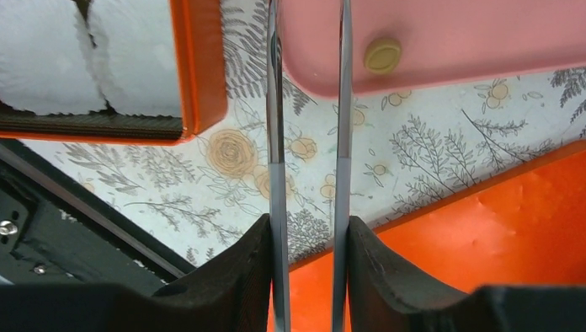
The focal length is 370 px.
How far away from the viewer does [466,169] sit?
9.89 inches

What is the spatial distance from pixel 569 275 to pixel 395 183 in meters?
0.151

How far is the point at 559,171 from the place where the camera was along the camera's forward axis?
0.774 feet

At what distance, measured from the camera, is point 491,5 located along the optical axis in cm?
21.1

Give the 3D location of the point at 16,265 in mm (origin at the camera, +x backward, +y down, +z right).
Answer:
(-370, 99, -273)

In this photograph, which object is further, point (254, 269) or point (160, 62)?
point (160, 62)

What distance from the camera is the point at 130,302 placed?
0.112 ft

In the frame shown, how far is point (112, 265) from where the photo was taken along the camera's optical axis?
34.9 cm

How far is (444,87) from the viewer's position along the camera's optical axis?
235 millimetres

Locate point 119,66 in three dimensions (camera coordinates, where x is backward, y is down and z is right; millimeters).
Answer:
(-270, -72, -125)

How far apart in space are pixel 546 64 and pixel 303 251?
0.217 meters

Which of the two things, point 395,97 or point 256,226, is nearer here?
point 256,226

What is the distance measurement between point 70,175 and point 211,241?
0.440ft

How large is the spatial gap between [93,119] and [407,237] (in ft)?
0.788

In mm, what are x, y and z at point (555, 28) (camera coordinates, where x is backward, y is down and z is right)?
(-209, -82, 156)

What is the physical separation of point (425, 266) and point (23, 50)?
34.4 centimetres

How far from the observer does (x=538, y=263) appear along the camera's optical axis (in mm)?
262

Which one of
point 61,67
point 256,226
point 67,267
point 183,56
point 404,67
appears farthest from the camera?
point 67,267

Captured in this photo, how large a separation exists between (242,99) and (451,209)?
173mm

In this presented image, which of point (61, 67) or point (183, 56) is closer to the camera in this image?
point (183, 56)

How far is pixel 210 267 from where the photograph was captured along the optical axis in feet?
0.297

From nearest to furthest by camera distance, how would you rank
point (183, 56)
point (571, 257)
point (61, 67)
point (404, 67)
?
point (183, 56) < point (404, 67) < point (571, 257) < point (61, 67)

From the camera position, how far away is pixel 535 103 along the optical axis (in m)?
0.227
